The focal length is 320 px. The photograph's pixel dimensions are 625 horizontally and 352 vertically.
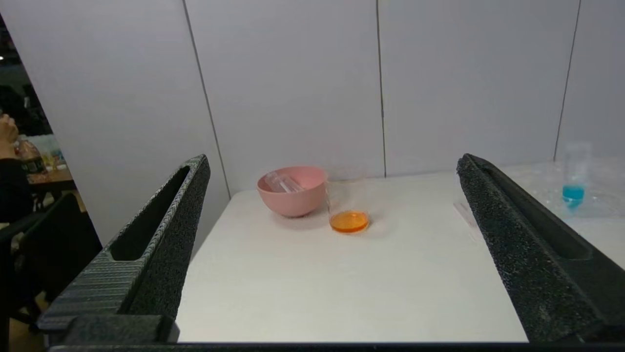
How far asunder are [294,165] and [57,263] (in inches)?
33.86

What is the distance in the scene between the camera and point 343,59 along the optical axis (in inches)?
26.93

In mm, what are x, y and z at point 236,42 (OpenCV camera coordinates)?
(-158, -284, 680)

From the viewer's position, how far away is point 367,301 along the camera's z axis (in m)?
0.418

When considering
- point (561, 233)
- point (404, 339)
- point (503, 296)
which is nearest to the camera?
point (561, 233)

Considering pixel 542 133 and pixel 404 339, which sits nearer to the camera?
pixel 404 339

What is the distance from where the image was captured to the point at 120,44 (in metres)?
0.680

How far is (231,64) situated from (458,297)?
61.9 centimetres

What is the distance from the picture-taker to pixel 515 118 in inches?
28.13

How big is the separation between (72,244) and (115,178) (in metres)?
0.401

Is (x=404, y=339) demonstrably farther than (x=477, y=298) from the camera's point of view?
No

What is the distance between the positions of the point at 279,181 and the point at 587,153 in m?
0.553

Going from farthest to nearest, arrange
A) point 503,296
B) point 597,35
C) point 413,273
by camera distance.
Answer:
point 597,35, point 413,273, point 503,296

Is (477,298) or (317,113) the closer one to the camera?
(477,298)

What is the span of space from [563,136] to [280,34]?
685 millimetres

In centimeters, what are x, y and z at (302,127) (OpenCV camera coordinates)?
(-1.5, -10.9, 75.1)

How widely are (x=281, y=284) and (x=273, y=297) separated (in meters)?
0.027

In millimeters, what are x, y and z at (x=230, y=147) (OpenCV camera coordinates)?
(-194, -63, 779)

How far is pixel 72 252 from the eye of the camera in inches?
40.37

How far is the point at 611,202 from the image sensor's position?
1.764 ft

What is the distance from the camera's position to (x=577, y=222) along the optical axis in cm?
50.2

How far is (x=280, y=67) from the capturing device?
69.7 cm

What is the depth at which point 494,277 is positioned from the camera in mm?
423
